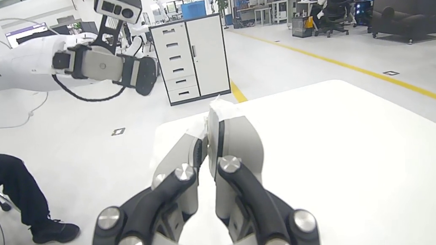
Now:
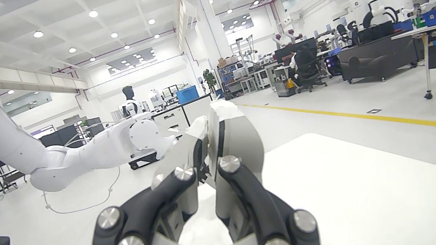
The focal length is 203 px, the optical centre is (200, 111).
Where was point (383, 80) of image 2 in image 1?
[410, 43]
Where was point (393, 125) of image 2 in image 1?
[406, 92]
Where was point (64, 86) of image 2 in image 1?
out of view
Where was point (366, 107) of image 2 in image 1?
[383, 67]
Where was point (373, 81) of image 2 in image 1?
[399, 41]
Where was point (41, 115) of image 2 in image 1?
[33, 10]
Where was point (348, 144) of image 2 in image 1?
[390, 102]
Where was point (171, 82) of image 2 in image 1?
out of view
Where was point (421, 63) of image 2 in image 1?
out of view
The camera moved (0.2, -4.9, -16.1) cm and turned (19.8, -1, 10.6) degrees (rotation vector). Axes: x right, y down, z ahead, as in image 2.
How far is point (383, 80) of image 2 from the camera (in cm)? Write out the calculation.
Match in image 1: (410, 43)
Lens distortion: too large to triangulate
Depth ~ 301.8 cm
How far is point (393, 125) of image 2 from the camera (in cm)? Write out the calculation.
Match in image 1: (406, 92)
Lens distortion: too large to triangulate
Depth ~ 176.5 cm
